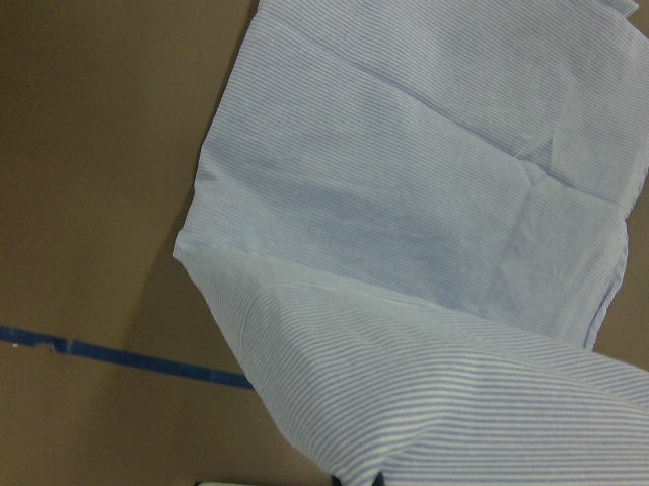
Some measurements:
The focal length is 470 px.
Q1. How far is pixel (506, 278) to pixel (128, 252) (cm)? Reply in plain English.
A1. The direct distance between pixel (506, 278) and pixel (128, 252) works out to 29.1 cm.

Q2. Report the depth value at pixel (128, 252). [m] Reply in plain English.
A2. Along the camera's viewing axis, pixel (128, 252) is 0.307 m out.

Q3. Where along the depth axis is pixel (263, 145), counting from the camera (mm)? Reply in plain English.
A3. The distance from the camera to pixel (263, 145) is 318 mm.

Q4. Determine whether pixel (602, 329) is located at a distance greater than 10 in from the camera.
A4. Yep.

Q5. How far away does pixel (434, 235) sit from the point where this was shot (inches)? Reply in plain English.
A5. Pixel (434, 235) is at a depth of 14.3 in.

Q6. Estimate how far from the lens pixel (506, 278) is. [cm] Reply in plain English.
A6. The range from the camera to pixel (506, 278) is 39.1 cm.

